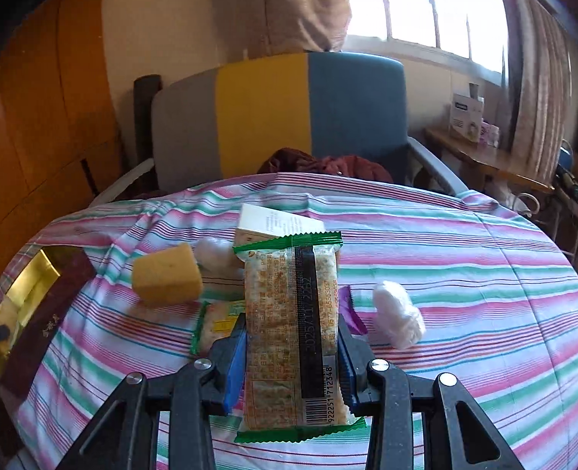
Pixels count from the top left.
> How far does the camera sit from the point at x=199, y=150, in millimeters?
925
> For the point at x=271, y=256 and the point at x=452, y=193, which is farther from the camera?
point at x=452, y=193
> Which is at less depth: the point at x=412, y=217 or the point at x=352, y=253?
point at x=352, y=253
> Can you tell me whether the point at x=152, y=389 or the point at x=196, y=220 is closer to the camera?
point at x=152, y=389
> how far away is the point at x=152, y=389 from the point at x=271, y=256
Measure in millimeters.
82
